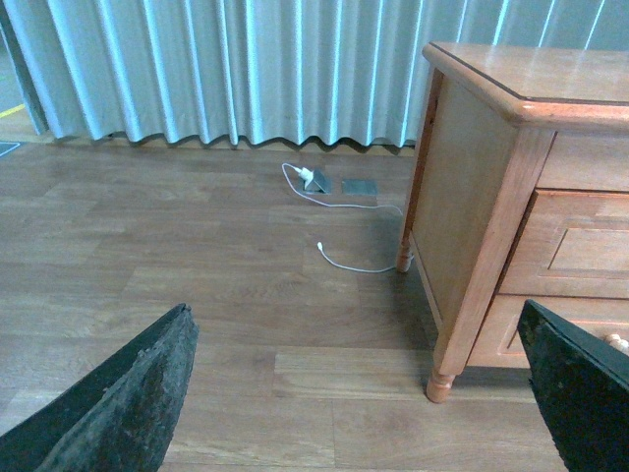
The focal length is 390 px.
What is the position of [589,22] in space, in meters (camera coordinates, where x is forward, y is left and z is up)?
(1.300, -0.917, 0.733)

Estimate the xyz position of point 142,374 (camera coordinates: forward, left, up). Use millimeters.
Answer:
(75, 33, -26)

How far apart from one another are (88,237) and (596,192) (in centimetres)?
111.2

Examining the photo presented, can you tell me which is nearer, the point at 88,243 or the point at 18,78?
the point at 88,243

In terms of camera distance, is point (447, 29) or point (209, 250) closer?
point (209, 250)

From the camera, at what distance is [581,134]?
0.384m

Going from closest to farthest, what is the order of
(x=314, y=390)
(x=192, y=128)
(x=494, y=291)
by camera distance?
(x=494, y=291)
(x=314, y=390)
(x=192, y=128)

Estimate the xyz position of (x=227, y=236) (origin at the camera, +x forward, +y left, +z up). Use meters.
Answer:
(1.083, 0.240, 0.015)

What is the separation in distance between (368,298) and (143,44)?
3.886ft

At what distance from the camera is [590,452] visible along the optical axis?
7.5 cm

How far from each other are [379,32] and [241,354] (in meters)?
1.198

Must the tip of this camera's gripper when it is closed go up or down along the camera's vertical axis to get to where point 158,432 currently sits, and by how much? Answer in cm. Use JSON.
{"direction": "down", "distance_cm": 2.3}

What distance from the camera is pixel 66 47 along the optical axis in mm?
1332

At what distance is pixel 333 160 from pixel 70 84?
3.350 ft

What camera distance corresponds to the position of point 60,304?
2.806 feet

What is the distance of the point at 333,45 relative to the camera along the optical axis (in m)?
1.386

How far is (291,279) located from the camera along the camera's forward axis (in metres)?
0.950

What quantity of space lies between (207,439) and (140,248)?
1.912 feet

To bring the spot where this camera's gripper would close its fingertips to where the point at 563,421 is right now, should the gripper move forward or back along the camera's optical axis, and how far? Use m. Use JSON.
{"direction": "back", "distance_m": 0.020}

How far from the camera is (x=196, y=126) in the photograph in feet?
5.081

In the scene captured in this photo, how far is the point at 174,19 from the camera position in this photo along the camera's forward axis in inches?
52.04

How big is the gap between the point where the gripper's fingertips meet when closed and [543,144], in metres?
0.383

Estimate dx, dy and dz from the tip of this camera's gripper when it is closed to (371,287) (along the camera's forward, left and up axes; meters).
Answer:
(0.835, -0.124, -0.091)

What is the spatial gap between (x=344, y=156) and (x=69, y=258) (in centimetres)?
102.6

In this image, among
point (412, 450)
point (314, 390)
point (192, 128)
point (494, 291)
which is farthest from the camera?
point (192, 128)

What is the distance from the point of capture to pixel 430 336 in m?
0.814

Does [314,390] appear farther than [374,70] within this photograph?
No
